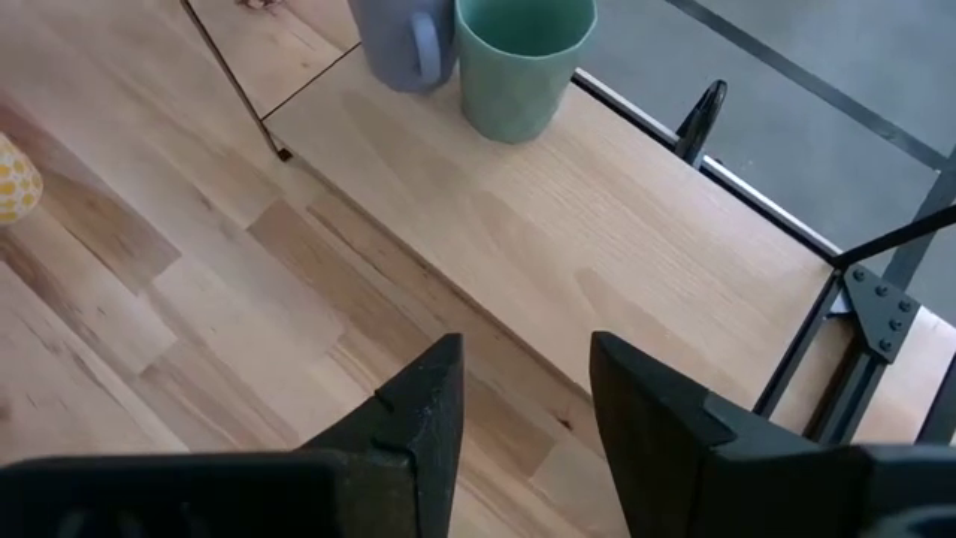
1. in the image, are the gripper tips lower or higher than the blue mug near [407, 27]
lower
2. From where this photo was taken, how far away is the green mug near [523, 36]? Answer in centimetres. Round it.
33 centimeters
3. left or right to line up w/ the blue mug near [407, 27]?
left
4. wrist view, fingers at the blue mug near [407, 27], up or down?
up
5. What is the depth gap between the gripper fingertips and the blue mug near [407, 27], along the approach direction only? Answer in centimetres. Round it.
25 centimeters
